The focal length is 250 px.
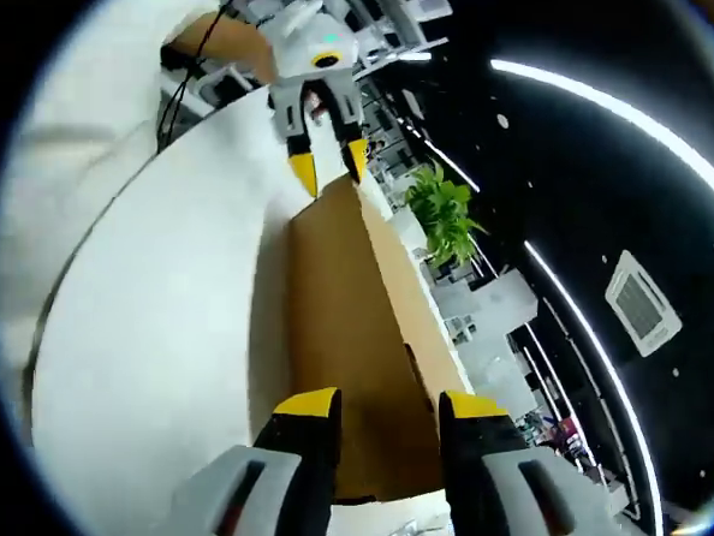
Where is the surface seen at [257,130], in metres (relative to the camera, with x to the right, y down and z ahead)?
(-0.162, -0.218, 0.339)

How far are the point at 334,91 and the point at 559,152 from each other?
2965 mm

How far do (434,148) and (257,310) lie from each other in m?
5.631

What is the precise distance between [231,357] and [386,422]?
0.323ft

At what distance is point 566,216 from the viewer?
229.1 cm

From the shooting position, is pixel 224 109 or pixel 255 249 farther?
pixel 224 109

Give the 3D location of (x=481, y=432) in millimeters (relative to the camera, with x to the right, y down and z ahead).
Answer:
(42, 57, 67)

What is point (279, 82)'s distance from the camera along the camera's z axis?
0.614 ft

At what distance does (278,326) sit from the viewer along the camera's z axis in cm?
19.2

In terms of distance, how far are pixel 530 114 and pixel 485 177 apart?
6.469 feet

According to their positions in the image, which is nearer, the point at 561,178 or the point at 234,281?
the point at 234,281

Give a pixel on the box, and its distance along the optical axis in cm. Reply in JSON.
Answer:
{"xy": [338, 334], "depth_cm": 16.5}

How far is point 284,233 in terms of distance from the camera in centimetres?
27.5

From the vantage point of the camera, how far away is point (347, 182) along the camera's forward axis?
0.268m

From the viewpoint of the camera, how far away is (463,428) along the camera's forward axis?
0.234ft

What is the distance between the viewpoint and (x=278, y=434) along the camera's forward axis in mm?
70

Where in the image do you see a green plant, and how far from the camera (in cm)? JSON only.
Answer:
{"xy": [446, 214], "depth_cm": 78.1}

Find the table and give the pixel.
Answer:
(158, 322)

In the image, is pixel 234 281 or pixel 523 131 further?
pixel 523 131

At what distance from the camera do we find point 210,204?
0.598 feet
